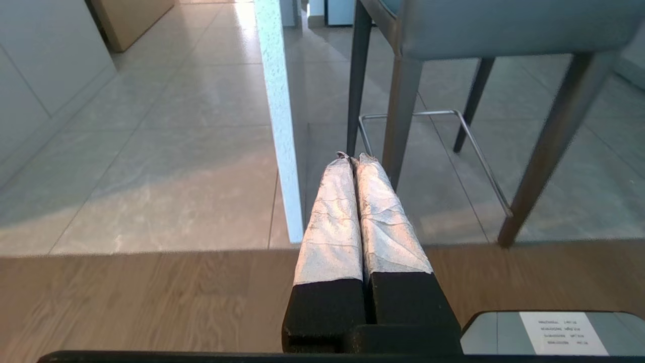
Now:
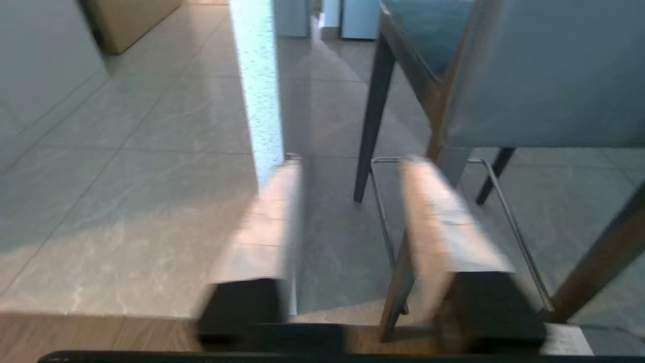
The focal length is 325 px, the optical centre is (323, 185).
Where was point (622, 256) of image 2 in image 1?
[552, 155]
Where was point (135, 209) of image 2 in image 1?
[157, 174]
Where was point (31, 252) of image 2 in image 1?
[73, 212]
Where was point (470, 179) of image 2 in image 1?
[447, 133]
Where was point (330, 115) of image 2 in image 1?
[322, 91]
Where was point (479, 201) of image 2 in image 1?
[456, 150]
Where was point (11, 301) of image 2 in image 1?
[64, 247]
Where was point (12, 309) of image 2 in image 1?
[66, 253]
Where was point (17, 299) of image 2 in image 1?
[69, 246]
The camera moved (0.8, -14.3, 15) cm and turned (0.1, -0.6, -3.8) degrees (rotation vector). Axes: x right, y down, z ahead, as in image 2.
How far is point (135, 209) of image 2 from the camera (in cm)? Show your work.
In image 1: (157, 174)
Lens distortion: small
With the camera's turn undone = (157, 174) rotated by (-0.1, 0.6, 3.8) degrees = (162, 164)
Disparity in y = 164 − 209 = -45 px
Pixels from centre = 164 − 185 = -21 px
Depth = (focal length × move down − pixels from centre × move ahead) ÷ disparity = (325 × (-14.3) − (-21) × 15) ÷ (-45) = (-4647.5 − (-315)) ÷ (-45) = -4332.5 ÷ (-45) = 96.3 cm
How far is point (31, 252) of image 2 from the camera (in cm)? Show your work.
In image 1: (73, 212)
Lens distortion: too large to triangulate
Depth by eye ≈ 83.7 cm
